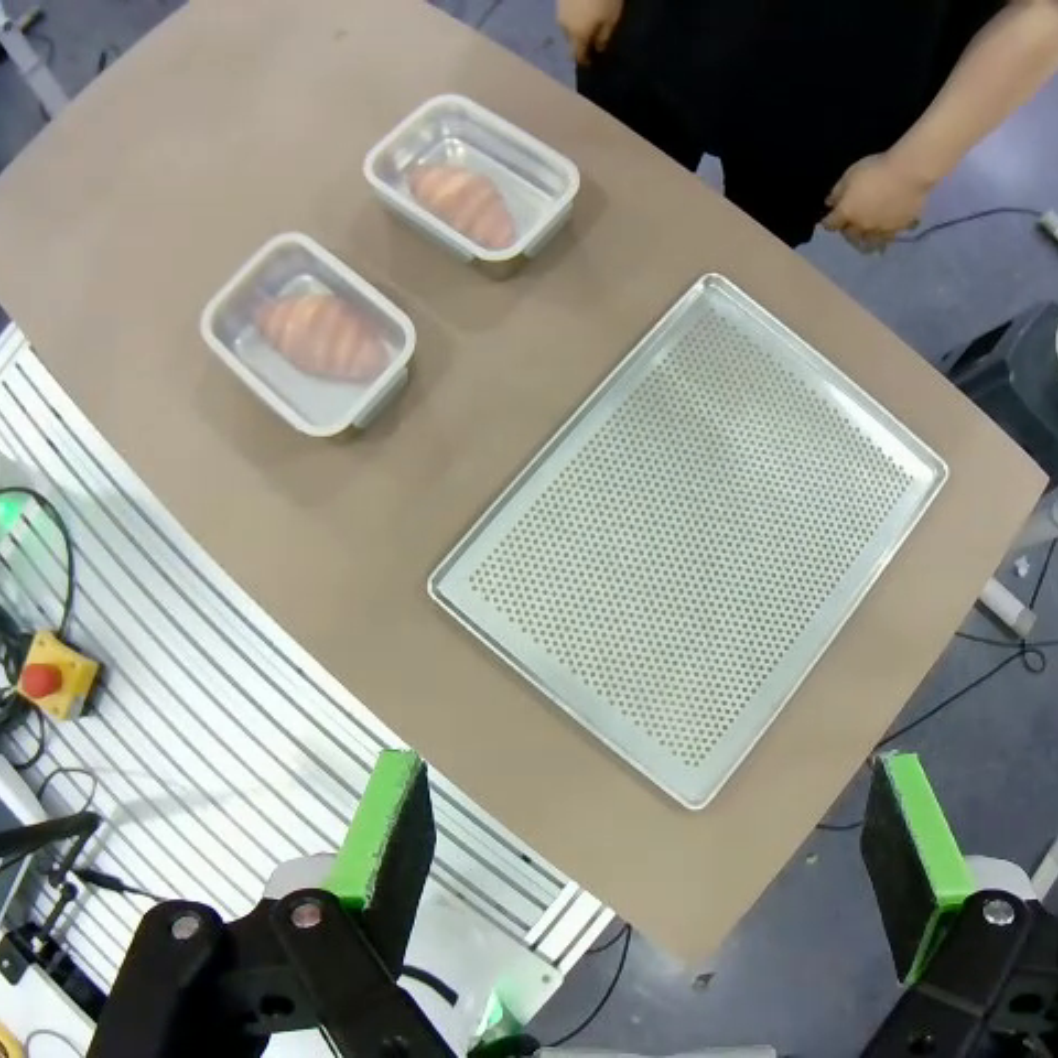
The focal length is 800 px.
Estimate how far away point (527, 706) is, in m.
0.668
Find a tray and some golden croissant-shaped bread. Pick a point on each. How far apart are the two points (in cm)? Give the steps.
Tray: at (675, 560), depth ≈ 70.3 cm
Golden croissant-shaped bread: at (459, 197), depth ≈ 68.3 cm
Gap across the image ≈ 39.3 cm
Depth gap = 70.3 - 68.3 = 2.0 cm
Straight-line distance = sqrt(gap across the image^2 + depth gap^2) = sqrt(39.3^2 + 2.0^2) = 39.4 cm
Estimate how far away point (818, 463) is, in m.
0.734
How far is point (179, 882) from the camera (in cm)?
72.8
